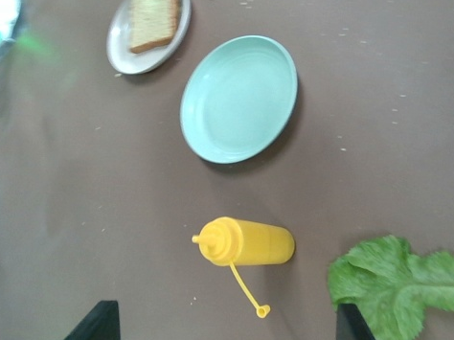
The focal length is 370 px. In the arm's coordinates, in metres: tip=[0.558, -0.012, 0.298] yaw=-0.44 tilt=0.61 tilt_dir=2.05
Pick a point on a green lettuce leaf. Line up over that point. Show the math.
Green lettuce leaf: pixel (389, 281)
Going straight down, the gripper lands at: (373, 283)
Error right in the picture ≈ 0.018 m
Error up in the picture ≈ 0.003 m
Picture right, in the arm's axes = (cos(yaw), sin(yaw)) = (cos(-0.44), sin(-0.44)) = (0.905, -0.426)
Picture up, in the arm's axes = (-sin(yaw), cos(yaw)) = (0.426, 0.905)
Move = error right × picture right + error up × picture up = 0.018 × (0.905, -0.426) + 0.003 × (0.426, 0.905) = (0.018, -0.005) m
New position = tip + move = (0.558, -0.012) + (0.018, -0.005) = (0.576, -0.017) m
Distance to move = √(0.018² + (-0.005)²) = 0.019 m
Lined up before moving (within 0.02 m)? 0.019 < 0.02, so yes
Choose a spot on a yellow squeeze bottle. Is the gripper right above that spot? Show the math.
Yellow squeeze bottle: pixel (229, 241)
Going straight down, the gripper lands at: (373, 283)
Error right in the picture ≈ -0.101 m
Error up in the picture ≈ 0.043 m
Picture right, in the arm's axes = (cos(yaw), sin(yaw)) = (cos(-0.44), sin(-0.44)) = (0.905, -0.426)
Picture up, in the arm's axes = (-sin(yaw), cos(yaw)) = (0.426, 0.905)
Move = error right × picture right + error up × picture up = -0.101 × (0.905, -0.426) + 0.043 × (0.426, 0.905) = (-0.073, 0.082) m
New position = tip + move = (0.558, -0.012) + (-0.073, 0.082) = (0.485, 0.070) m
Distance to move = √((-0.073)² + 0.082²) = 0.110 m
Lined up (within 0.02 m)? 0.110 ≥ 0.02, so no
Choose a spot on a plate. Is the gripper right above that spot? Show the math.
Plate: pixel (239, 94)
Going straight down, the gripper lands at: (373, 283)
Error right in the picture ≈ -0.178 m
Error up in the picture ≈ 0.278 m
Picture right, in the arm's axes = (cos(yaw), sin(yaw)) = (cos(-0.44), sin(-0.44)) = (0.905, -0.426)
Picture up, in the arm's axes = (-sin(yaw), cos(yaw)) = (0.426, 0.905)
Move = error right × picture right + error up × picture up = -0.178 × (0.905, -0.426) + 0.278 × (0.426, 0.905) = (-0.043, 0.327) m
New position = tip + move = (0.558, -0.012) + (-0.043, 0.327) = (0.515, 0.315) m
Distance to move = √((-0.043)² + 0.327²) = 0.330 m
Lined up (within 0.02 m)? 0.330 ≥ 0.02, so no
